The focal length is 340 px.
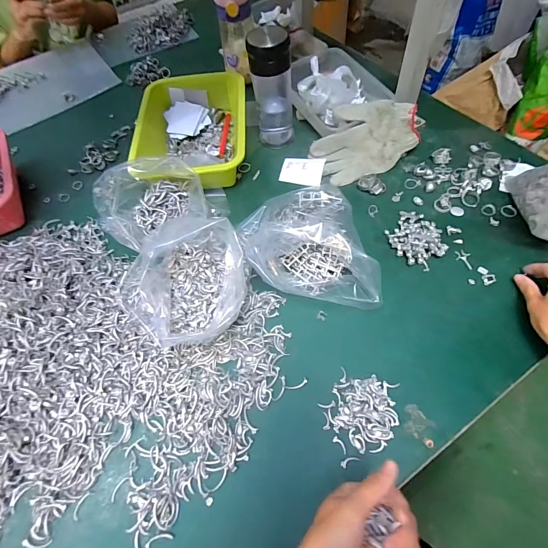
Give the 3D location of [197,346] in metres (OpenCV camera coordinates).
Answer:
(-0.102, 0.096, 0.449)

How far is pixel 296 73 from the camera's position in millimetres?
709

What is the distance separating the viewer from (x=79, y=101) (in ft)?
2.52

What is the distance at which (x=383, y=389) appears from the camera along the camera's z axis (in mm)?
401

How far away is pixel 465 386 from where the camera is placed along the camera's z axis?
1.324 ft

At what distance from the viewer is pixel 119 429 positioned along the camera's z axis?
1.358 feet

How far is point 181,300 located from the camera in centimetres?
44.8

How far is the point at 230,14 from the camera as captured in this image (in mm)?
614

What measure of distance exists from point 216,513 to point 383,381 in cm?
23.5

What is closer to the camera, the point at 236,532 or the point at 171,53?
the point at 236,532

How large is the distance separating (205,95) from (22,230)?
16.52 inches

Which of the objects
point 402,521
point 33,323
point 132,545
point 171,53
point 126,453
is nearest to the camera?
point 402,521

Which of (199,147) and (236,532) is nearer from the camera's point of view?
(236,532)

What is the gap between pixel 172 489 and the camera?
0.37 meters

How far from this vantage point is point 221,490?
0.37 m

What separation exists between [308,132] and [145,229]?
0.37 m

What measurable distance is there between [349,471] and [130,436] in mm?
260

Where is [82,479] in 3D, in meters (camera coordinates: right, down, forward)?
(-0.219, 0.235, 0.387)

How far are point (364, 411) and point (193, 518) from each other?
21.8cm

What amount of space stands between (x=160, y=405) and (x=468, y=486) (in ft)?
2.95

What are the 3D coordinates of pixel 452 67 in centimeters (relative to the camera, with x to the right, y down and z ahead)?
(88.9, -102.8, 168.0)

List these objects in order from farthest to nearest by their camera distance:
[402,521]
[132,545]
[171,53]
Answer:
[171,53]
[132,545]
[402,521]

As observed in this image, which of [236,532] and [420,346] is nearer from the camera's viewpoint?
[236,532]
